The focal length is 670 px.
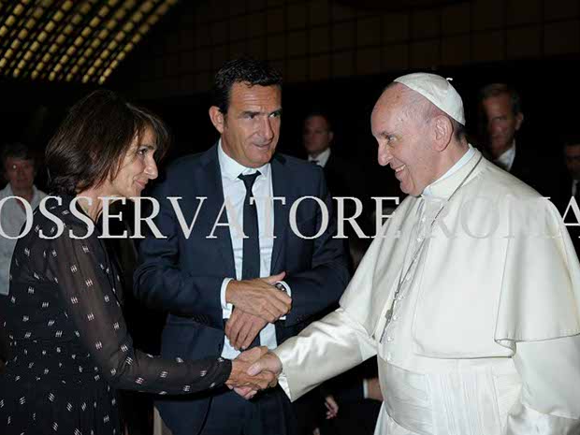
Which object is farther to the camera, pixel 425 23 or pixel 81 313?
pixel 425 23

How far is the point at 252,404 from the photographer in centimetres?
249

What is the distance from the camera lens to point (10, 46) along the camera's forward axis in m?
17.6

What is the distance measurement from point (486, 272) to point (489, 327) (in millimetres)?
171

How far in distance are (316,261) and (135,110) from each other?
3.19 ft

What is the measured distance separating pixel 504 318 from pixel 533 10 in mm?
10594

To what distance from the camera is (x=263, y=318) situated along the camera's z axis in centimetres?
245

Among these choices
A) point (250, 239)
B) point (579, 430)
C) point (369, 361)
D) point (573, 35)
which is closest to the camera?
point (579, 430)

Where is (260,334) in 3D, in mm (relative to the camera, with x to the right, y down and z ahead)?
(-112, 444, 2536)

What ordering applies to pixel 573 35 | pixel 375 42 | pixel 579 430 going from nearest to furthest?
pixel 579 430
pixel 573 35
pixel 375 42

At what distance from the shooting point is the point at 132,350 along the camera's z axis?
6.60ft

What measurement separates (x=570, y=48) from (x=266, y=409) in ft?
33.3

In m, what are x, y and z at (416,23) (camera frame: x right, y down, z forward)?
(2.41, -3.68, 12.73)

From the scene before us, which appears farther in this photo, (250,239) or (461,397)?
(250,239)

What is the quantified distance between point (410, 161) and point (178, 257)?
0.98 metres

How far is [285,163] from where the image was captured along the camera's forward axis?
109 inches

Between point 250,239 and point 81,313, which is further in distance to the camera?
point 250,239

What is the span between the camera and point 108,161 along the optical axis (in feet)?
6.79

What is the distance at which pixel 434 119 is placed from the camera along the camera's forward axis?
218 centimetres

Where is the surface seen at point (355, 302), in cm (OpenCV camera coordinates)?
(24, 32, 251)

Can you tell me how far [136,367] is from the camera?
6.57 ft

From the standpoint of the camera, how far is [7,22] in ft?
57.2

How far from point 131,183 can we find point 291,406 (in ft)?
3.49
